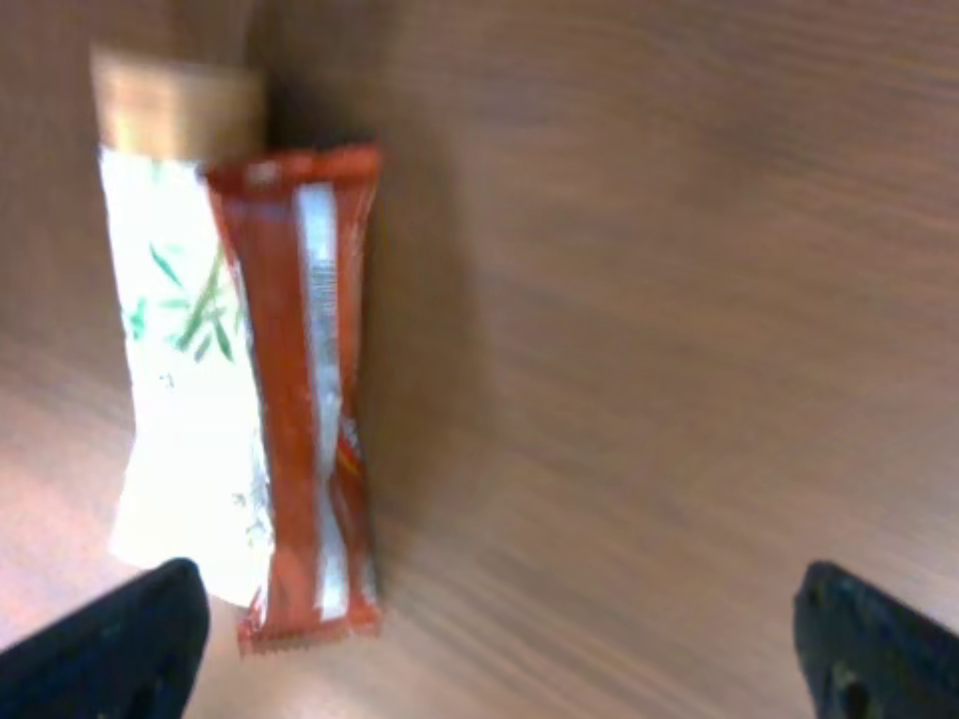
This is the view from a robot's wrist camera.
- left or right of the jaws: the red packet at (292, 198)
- Should be left.
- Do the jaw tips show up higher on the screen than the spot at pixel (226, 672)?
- Yep.
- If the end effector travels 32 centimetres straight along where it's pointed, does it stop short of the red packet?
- Nope
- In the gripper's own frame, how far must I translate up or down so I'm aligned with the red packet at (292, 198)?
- Move the gripper 3.3 centimetres up.
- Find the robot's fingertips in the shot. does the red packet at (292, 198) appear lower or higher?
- In the shot, the red packet at (292, 198) appears higher than the robot's fingertips.
